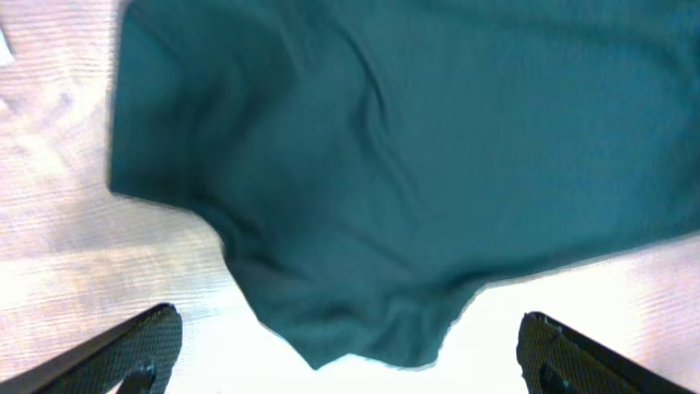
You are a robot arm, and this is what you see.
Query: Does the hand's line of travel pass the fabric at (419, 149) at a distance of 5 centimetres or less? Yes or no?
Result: No
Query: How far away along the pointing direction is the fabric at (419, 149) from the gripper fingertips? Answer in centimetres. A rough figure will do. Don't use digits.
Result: Twenty-two centimetres
